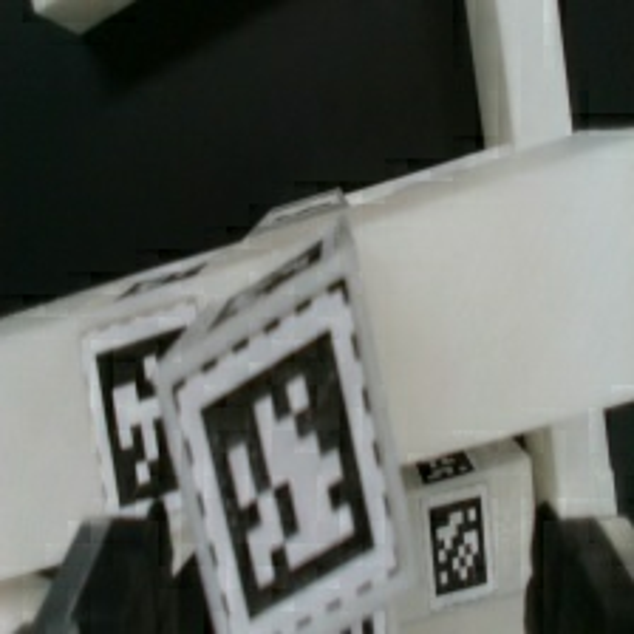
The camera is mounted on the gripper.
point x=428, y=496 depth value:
0.160 m
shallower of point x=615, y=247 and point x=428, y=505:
point x=615, y=247
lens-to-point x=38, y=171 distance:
0.187 m
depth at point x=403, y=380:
0.094 m
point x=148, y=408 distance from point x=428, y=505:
0.103 m
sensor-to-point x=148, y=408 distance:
0.095 m
